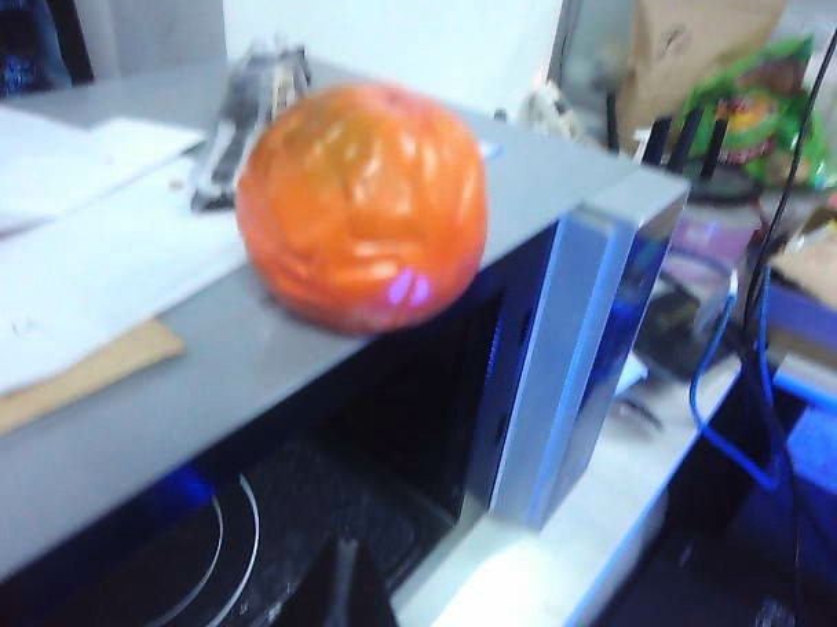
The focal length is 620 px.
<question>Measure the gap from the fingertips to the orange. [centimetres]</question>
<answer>9.2 cm</answer>
